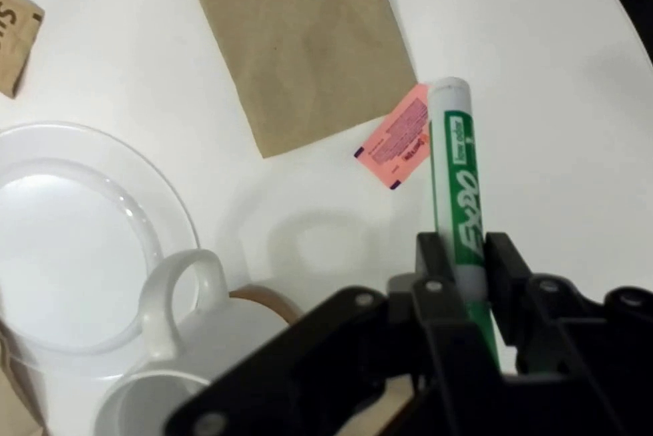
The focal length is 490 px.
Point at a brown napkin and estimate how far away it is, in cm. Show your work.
Position in the image: (304, 27)
Edges: (227, 64), (388, 2)
Span in the image = sqrt((388 - 227)**2 + (64 - 2)**2) = 173 px
Physical span ~ 10.4 cm
Distance from the camera = focal length * physical span / span in the image = 490 * 10.4 / 173 = 29.5 cm
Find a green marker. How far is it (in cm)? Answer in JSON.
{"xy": [456, 198], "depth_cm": 16.8}
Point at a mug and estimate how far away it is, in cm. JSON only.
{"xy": [195, 348], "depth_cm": 24.3}
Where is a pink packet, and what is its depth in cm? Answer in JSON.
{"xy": [393, 151], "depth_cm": 30.6}
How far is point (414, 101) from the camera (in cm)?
29.8
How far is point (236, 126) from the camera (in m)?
0.309
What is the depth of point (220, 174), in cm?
31.8
